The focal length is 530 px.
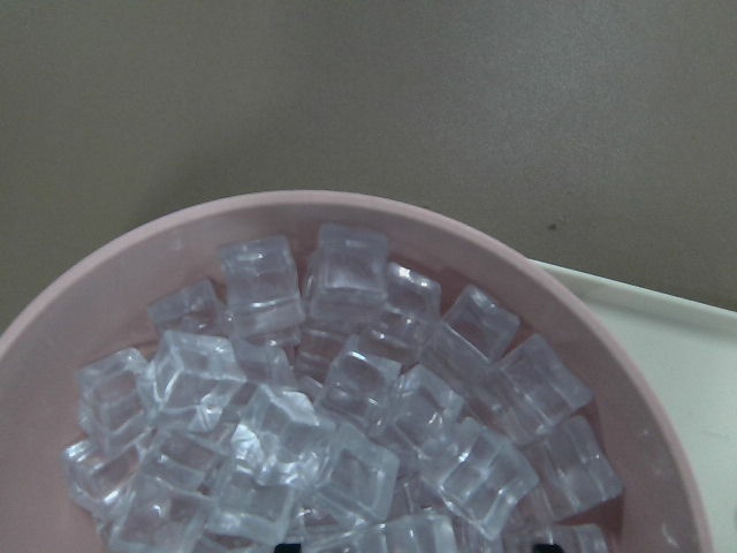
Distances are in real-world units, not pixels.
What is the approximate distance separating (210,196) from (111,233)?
0.162ft

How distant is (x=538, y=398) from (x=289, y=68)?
0.181 meters

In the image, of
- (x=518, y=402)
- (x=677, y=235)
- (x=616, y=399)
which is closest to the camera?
(x=616, y=399)

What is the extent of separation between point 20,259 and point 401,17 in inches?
8.26

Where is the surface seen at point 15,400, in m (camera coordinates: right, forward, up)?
(-0.102, 0.153, -0.036)

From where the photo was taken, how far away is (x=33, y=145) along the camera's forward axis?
9.91 inches

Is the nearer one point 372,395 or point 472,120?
point 372,395

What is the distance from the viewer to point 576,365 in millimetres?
148

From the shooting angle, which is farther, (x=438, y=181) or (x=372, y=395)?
(x=438, y=181)

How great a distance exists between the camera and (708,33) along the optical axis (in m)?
0.234

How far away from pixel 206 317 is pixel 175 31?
156 mm

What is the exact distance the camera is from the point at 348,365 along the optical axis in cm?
17.7

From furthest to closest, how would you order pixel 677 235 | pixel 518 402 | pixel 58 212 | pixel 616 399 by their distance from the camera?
pixel 58 212 → pixel 677 235 → pixel 518 402 → pixel 616 399

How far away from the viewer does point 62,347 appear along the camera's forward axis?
158 mm

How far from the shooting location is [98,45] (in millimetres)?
253

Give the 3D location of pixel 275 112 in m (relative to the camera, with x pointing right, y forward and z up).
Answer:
(-0.043, 0.245, 0.075)

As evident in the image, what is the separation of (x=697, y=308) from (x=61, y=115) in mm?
298

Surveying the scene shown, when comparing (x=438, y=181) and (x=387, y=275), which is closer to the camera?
(x=387, y=275)

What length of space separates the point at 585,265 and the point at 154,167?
199mm

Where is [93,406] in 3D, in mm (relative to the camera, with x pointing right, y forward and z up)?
(-89, 172, -42)

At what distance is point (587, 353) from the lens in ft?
0.455

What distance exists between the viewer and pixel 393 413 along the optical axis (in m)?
0.172

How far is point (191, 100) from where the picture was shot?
248 mm
